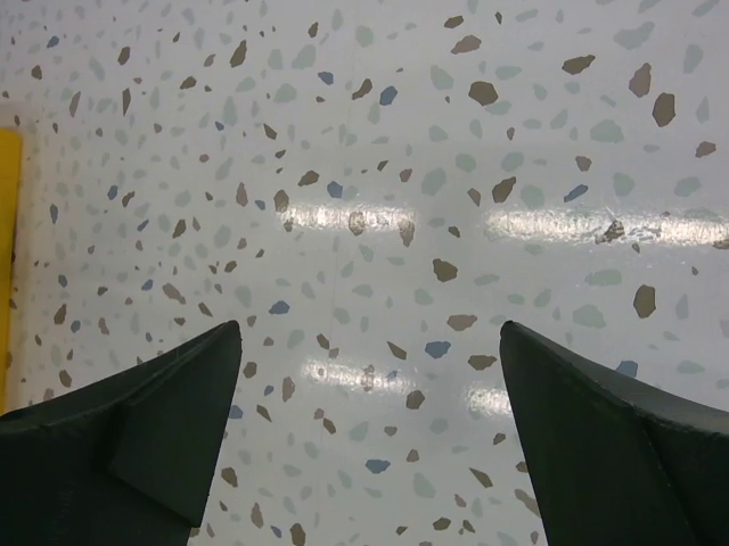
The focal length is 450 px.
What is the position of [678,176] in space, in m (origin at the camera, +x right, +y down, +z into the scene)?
(0.185, -0.063, 0.270)

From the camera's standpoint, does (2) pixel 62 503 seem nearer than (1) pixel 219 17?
Yes

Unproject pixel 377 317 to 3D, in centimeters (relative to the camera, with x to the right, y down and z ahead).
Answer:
(0.3, 2.9, 34.0)

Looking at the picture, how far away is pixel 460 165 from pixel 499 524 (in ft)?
0.827

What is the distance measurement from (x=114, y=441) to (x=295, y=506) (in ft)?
1.077

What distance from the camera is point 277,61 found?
372 mm

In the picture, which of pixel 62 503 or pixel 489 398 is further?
pixel 489 398

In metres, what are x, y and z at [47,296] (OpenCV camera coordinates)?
(-0.350, 0.017, 0.475)

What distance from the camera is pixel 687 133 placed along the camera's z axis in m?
0.268

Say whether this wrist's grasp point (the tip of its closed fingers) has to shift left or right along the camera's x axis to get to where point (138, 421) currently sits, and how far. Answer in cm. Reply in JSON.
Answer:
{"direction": "left", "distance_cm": 4.4}

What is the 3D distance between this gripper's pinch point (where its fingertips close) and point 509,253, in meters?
0.186

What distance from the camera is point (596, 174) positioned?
28.6 cm

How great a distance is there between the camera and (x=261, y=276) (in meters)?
0.377

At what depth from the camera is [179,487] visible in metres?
0.102

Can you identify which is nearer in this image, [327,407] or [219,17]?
[327,407]

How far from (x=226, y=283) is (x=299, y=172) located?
116mm

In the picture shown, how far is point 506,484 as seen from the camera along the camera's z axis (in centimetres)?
30.5

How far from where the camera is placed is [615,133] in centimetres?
28.2

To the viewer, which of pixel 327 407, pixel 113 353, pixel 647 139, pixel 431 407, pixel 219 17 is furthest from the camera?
pixel 113 353

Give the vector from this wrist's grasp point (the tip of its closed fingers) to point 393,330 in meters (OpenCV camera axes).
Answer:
(0.016, 0.020, 0.186)

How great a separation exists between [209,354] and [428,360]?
22.5cm

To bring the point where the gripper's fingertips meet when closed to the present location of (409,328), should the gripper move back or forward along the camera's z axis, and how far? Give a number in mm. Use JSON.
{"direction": "forward", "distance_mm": 181}

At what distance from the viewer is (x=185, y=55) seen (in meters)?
0.408

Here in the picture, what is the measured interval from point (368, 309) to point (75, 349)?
1.082 ft

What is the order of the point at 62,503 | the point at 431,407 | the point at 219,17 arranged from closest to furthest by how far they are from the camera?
the point at 62,503, the point at 431,407, the point at 219,17

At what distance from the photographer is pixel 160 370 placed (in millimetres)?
99

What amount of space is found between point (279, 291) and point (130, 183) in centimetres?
19.9
